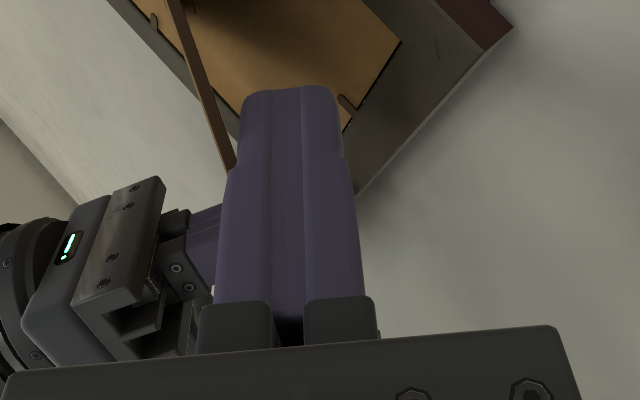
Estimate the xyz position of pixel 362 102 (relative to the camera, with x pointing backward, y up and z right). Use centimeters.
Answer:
(-17.5, 2.9, 1.3)

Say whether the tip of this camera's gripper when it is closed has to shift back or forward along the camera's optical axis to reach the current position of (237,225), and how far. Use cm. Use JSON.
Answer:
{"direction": "back", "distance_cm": 3.1}

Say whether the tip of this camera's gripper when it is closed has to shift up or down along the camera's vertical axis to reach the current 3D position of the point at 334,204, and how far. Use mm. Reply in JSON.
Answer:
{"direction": "down", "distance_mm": 19}

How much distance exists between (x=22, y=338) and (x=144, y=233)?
1.99 inches

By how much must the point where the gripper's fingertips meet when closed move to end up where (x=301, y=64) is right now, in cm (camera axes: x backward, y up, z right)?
(-5.4, 2.4, 0.0)

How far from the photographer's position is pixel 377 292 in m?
0.278

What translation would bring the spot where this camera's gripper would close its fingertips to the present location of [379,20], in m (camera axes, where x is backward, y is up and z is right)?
(-0.016, 0.026, 0.021)

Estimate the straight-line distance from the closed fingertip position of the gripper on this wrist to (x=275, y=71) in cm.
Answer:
7.3

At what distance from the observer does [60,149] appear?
68.2cm

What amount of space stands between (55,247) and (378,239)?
0.125 metres

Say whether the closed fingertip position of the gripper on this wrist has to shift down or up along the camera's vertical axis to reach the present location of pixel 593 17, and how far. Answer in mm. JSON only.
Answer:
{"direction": "up", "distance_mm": 18}

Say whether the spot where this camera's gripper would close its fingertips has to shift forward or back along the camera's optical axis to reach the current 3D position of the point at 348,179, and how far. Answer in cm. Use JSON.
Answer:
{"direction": "back", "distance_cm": 2.6}

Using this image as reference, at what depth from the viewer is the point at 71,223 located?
0.728 feet

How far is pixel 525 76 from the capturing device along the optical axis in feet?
0.452

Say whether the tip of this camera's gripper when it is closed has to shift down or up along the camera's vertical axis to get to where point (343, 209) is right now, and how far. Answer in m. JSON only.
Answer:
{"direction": "down", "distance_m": 0.020}

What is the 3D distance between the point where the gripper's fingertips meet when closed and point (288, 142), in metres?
0.019

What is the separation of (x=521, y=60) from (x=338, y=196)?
2.58 inches

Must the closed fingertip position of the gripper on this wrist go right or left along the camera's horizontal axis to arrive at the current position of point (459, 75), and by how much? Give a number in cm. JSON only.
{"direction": "right", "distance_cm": 3.9}

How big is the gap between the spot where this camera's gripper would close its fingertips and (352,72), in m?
0.044

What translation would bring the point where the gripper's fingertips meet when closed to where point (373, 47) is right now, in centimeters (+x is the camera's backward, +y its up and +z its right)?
(-2.4, 2.2, 2.0)
